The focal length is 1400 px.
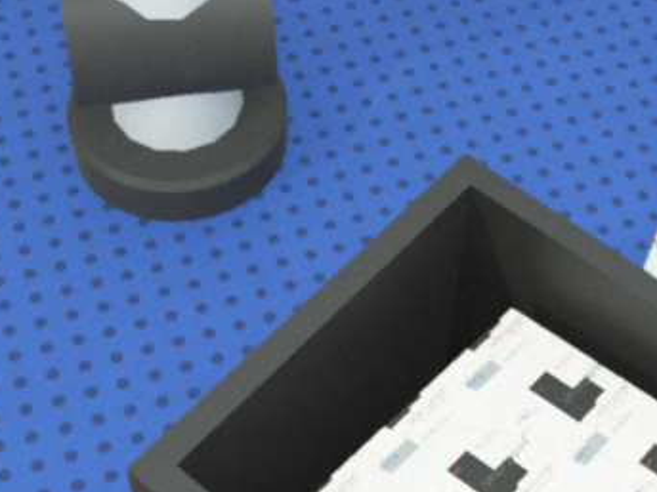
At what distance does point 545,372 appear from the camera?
0.586 meters

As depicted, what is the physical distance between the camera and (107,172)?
0.775 meters

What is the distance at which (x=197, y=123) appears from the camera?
0.768 meters

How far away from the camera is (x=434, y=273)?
62.5cm

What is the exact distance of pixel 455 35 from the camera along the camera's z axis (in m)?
0.885

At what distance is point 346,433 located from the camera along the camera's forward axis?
65.4 centimetres

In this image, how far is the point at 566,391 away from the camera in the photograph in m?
0.580

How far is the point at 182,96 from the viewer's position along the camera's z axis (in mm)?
746

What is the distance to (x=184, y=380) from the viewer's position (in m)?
0.736
